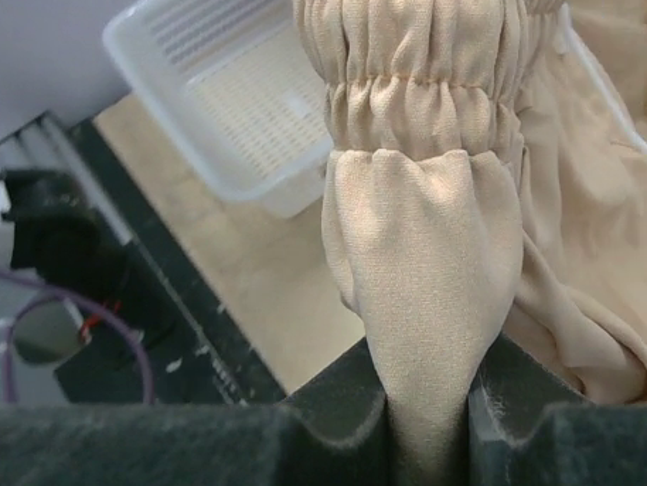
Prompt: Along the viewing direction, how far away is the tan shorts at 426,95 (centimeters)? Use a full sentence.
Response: In this image, the depth of the tan shorts at 426,95 is roughly 9.3 centimeters.

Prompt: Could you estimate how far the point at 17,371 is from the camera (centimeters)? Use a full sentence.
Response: The distance from the camera to the point at 17,371 is 66.8 centimeters.

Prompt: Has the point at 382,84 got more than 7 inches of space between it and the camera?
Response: no

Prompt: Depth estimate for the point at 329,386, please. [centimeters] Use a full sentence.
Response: From the viewpoint of this photo, the point at 329,386 is 8.7 centimeters away.

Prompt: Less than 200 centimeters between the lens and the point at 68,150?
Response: yes

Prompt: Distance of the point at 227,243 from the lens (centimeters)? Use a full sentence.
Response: The estimated depth of the point at 227,243 from the camera is 67.5 centimeters.

